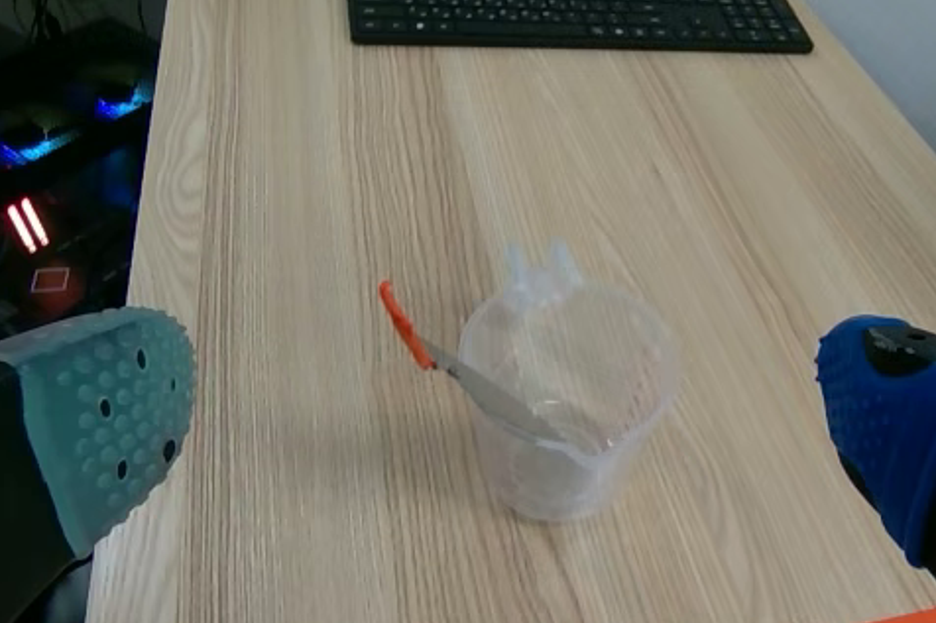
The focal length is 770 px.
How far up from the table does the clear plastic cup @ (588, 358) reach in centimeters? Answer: I'd say 8 cm.
